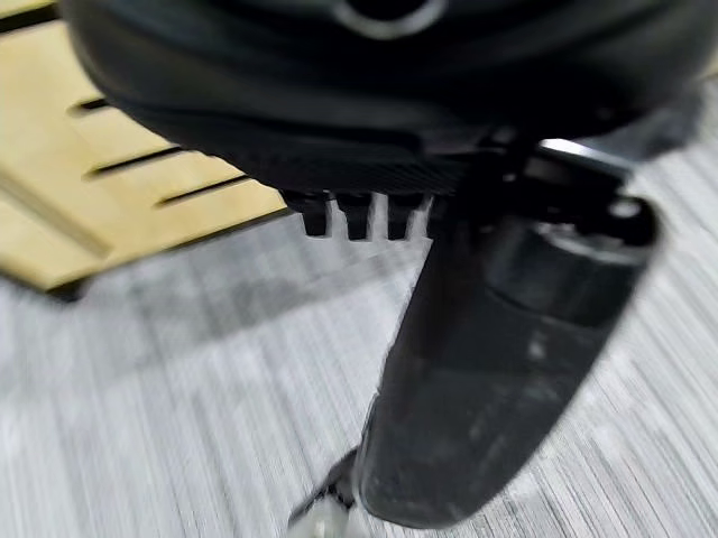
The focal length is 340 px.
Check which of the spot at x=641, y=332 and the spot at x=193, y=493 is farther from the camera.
The spot at x=641, y=332.
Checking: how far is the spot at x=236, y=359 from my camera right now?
0.629 meters.
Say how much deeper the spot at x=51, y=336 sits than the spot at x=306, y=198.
0.505 meters.
